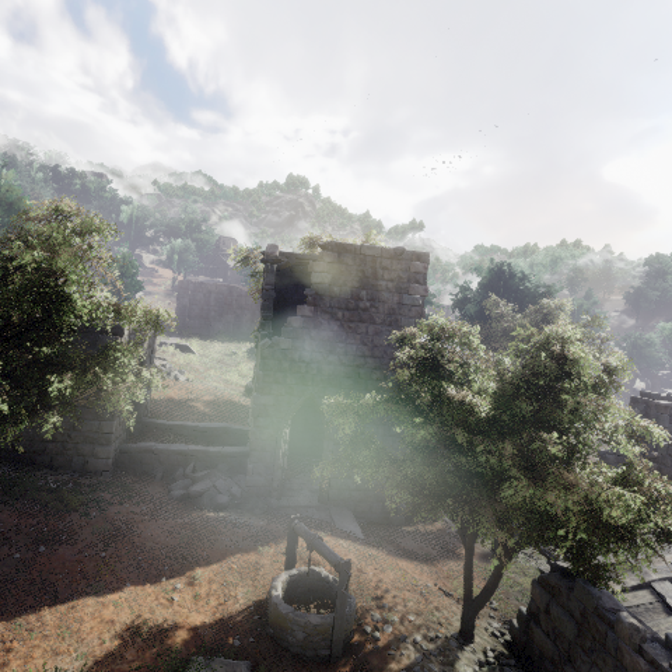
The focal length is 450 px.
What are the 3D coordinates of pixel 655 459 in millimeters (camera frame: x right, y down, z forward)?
(12843, 4907, 18957)

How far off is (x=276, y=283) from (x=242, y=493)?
31.7 feet

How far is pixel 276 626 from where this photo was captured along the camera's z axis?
33.1ft

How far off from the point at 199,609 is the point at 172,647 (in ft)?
4.14

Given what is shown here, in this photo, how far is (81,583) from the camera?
33.6 ft

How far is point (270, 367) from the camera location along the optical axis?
1623cm

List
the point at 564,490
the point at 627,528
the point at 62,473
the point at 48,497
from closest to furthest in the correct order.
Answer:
the point at 564,490 < the point at 627,528 < the point at 48,497 < the point at 62,473

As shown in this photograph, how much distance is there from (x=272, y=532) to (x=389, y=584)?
372 cm

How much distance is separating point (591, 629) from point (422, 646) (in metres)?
3.52

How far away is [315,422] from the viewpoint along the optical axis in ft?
73.6

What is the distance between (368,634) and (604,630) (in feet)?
15.6

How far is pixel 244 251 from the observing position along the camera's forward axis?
22081 mm

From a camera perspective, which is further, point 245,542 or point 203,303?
point 203,303

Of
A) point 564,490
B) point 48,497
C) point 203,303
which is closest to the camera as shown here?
point 564,490

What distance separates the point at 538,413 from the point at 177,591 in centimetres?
911

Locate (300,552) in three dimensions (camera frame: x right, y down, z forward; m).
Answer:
(-1.03, 6.02, 13.06)

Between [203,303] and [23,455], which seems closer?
[23,455]

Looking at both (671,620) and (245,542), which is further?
(245,542)

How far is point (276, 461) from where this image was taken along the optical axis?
16.5 metres

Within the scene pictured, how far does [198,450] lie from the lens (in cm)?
1708

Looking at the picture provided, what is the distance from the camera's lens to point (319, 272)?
1626 centimetres

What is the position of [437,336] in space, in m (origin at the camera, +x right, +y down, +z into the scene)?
(2.26, -0.02, 10.16)

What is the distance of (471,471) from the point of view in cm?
945
